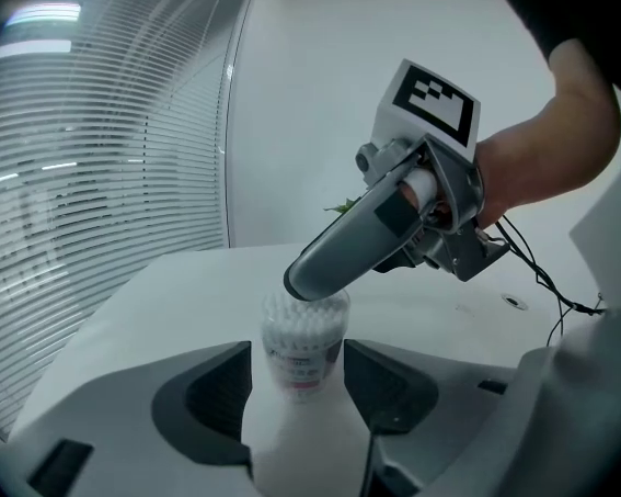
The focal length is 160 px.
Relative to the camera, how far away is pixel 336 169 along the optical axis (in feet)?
2.140

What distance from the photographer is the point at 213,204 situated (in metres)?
0.593

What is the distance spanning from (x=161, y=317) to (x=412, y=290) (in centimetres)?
36.3

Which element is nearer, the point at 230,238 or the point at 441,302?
the point at 441,302

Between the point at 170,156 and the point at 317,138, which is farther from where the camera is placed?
the point at 317,138

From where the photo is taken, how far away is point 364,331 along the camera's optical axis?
0.162m

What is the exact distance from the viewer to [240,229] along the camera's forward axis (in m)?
0.737

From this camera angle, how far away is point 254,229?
2.475ft

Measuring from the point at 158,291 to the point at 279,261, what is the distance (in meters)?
0.237

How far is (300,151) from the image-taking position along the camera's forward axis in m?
0.630

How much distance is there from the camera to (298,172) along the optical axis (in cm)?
65.7

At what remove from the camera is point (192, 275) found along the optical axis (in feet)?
0.883

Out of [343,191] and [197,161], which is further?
[343,191]

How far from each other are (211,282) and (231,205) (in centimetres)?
51.4

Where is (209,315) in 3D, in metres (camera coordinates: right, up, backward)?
(-0.119, -0.078, -0.167)

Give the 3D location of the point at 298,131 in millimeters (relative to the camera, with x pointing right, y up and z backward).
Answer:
(-46, 481, -604)

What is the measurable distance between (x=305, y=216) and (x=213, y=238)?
395mm

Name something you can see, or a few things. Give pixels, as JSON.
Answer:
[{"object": "small clear cotton swab container", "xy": [305, 348]}]
